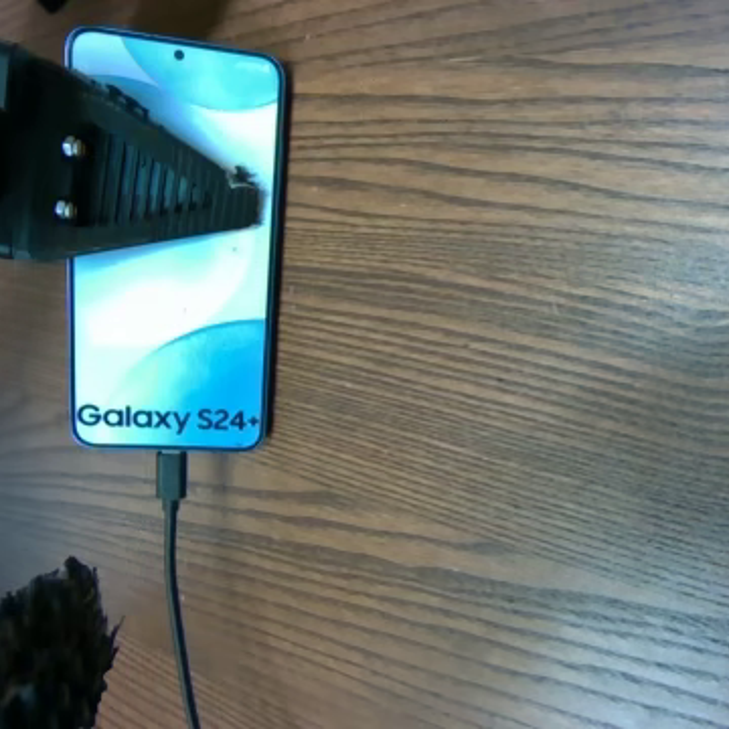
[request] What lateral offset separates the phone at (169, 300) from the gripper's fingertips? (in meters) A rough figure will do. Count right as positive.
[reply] -0.11
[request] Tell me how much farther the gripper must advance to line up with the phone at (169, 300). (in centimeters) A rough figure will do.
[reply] 17
